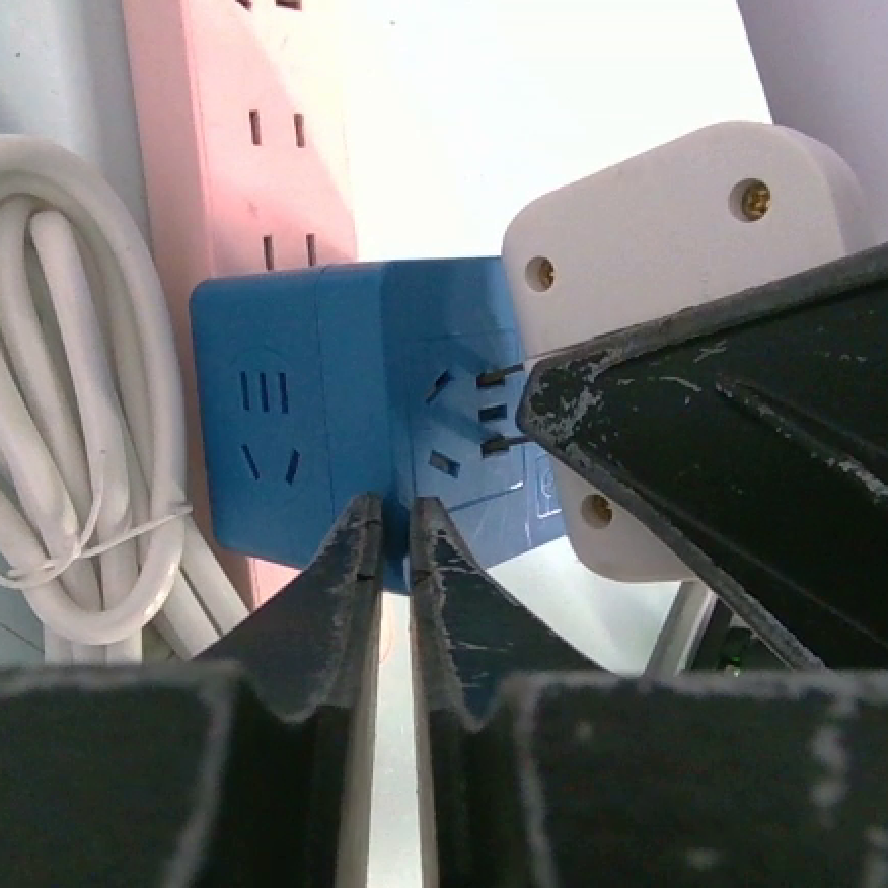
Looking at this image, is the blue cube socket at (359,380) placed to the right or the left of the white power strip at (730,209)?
left
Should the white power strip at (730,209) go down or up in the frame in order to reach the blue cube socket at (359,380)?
down
